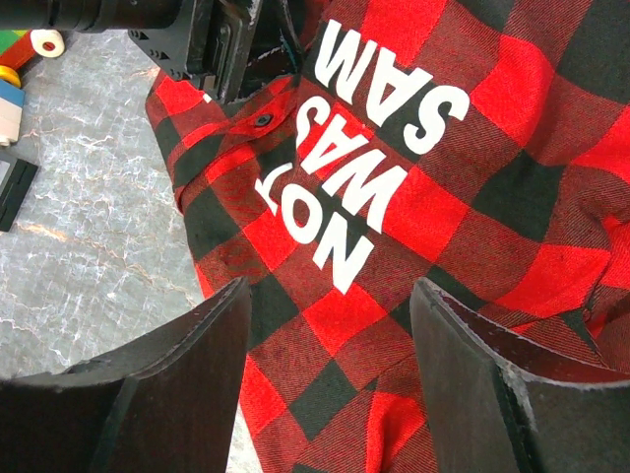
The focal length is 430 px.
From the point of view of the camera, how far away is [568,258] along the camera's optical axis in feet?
0.560

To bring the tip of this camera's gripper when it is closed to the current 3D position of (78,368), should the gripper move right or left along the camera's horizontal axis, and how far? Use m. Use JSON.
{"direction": "left", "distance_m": 0.049}

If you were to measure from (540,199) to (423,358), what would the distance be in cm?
11.5

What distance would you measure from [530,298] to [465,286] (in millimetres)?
32

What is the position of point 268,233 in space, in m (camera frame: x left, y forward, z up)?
(0.030, 0.276, 0.002)

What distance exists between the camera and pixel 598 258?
0.163 m

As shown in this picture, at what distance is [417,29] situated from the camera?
20.7 cm

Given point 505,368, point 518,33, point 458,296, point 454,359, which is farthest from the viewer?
point 458,296

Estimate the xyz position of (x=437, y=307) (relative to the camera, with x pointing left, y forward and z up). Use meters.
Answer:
(-0.032, 0.110, -0.019)

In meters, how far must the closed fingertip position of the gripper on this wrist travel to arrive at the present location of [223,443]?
0.060

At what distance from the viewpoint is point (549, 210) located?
19.0cm

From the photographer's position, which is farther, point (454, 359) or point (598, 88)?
point (598, 88)

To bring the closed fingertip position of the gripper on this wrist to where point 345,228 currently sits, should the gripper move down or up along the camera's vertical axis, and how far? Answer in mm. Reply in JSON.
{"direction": "up", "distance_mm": 22}

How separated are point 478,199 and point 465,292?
45 millimetres

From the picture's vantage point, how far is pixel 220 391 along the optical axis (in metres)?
0.108

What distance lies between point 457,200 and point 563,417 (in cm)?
16.0

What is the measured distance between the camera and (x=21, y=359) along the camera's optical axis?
363 millimetres

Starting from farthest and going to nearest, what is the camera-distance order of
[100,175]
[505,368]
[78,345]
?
[100,175] → [78,345] → [505,368]

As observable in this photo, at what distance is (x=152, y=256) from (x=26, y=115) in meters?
0.243

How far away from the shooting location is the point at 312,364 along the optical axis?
22.2 centimetres

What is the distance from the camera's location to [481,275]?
0.647 feet

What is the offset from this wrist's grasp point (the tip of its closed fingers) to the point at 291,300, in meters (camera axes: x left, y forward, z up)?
(0.019, 0.101, -0.020)

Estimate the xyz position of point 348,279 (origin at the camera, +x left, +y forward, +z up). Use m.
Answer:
(-0.019, 0.236, -0.024)

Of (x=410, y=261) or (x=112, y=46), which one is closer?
(x=410, y=261)

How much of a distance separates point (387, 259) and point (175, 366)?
158 mm

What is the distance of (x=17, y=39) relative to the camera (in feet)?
1.414
